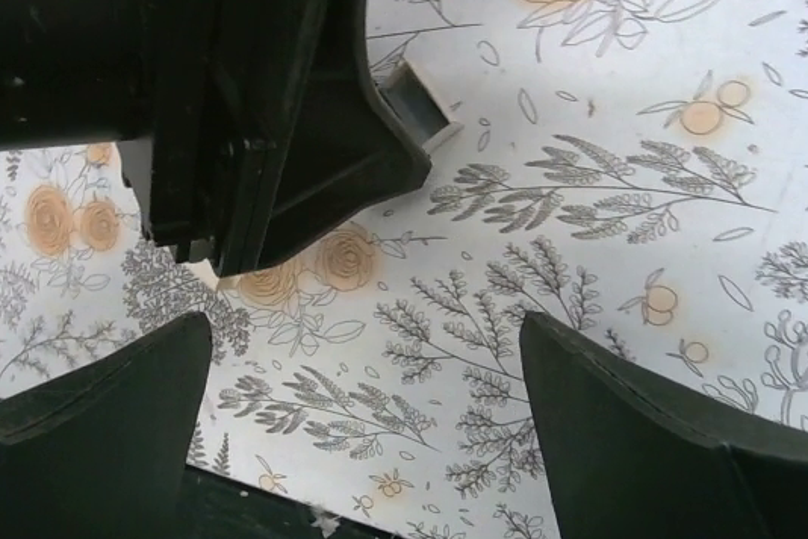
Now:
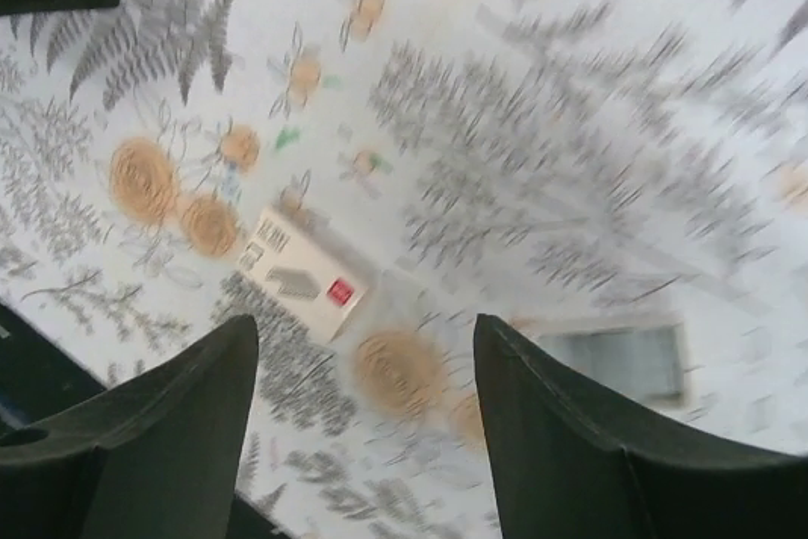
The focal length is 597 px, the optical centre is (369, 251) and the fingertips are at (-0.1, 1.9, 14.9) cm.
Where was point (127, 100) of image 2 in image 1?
[23, 164]
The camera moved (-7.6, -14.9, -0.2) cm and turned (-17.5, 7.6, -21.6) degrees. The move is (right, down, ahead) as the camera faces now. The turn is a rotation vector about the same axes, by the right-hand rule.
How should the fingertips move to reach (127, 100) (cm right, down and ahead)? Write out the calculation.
In image 1: (23, 164)
Lens distortion: small
Corrected for the turn = (23, 164) rotated by (17.5, -7.6, 21.6) degrees = (-41, -229)
Shift in y = -229 - 100 = -329 px
Pixels from centre = -229 - 251 = -480 px
Depth = (focal length * move down - pixels from centre * move ahead) / shift = (597 * (-14.9) - (-480) * (-0.2)) / (-329) = (-8895.3 - 96) / (-329) = -8991.3 / (-329) = 27.3 cm
Right of the camera = (x - centre x) * depth / focal length = (127 - 369) * 27.3 / 597 = -11.1 cm
Down from the camera = (y - centre y) * depth / focal length = (100 - 251) * 27.3 / 597 = -6.9 cm
Offset = (right, down, depth) - fingertips = (-11.1, -6.9, 27.3) - (-0.1, 1.9, 14.9) = (-11.0, -8.8, 12.4) cm
Between the fingers? no
